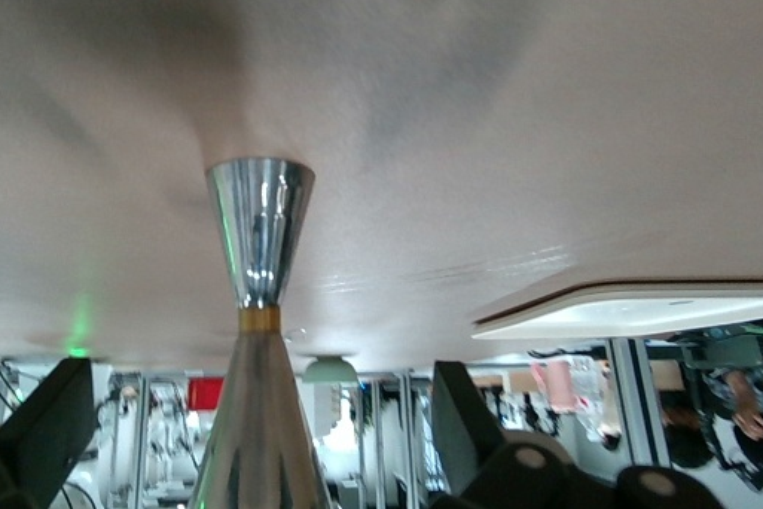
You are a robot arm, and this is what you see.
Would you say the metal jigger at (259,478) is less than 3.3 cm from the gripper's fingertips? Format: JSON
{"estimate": true}
